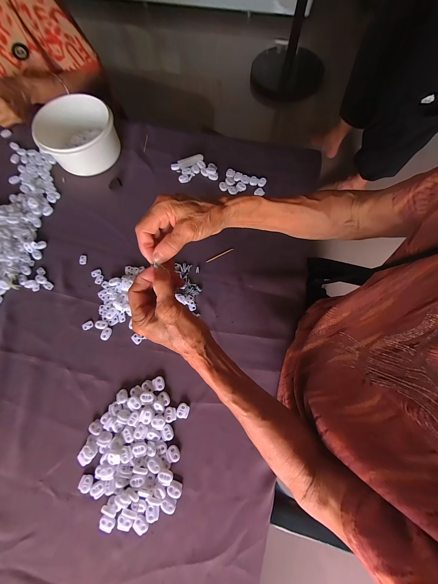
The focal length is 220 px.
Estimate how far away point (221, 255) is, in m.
0.448
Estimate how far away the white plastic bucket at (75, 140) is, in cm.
49.1
